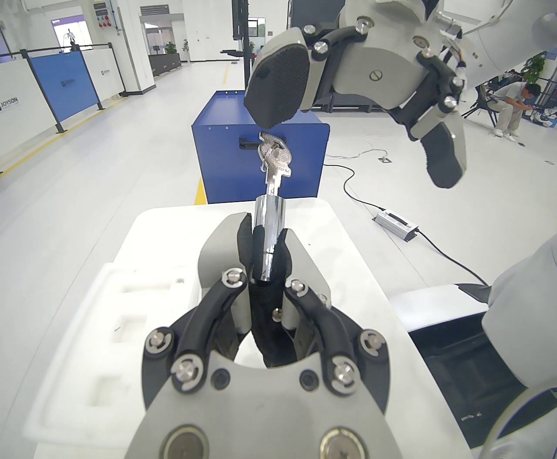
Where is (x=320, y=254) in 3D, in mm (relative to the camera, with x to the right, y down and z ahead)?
(132, 51, 515)

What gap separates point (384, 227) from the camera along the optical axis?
153.9 cm

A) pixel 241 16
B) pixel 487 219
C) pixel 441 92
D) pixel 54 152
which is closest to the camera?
pixel 441 92

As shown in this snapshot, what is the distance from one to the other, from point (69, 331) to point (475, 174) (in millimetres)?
3381

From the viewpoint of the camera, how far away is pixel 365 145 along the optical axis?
107.99 inches

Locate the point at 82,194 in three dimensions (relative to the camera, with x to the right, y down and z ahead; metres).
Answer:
(-1.670, -0.355, 1.807)

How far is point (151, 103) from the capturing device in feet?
14.322

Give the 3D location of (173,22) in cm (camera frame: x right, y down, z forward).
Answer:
(-252.7, -576.6, 525.6)

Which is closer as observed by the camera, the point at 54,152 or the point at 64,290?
the point at 64,290

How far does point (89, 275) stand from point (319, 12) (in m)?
3.283

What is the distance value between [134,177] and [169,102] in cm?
334.4

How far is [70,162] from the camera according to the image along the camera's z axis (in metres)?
2.300

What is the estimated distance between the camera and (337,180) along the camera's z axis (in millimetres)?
2077

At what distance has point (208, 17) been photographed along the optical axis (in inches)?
204.55

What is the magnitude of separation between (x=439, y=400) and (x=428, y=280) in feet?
3.748

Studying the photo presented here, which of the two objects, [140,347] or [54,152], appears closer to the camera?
[140,347]

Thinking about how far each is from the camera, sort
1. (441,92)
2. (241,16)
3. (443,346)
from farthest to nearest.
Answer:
(241,16) → (443,346) → (441,92)

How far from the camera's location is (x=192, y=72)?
19.380 ft

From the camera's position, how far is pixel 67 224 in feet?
4.932

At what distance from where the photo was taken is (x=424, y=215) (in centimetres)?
166.3

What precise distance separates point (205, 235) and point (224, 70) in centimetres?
714.2

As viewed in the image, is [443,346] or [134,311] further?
[443,346]

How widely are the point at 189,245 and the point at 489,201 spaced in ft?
8.699
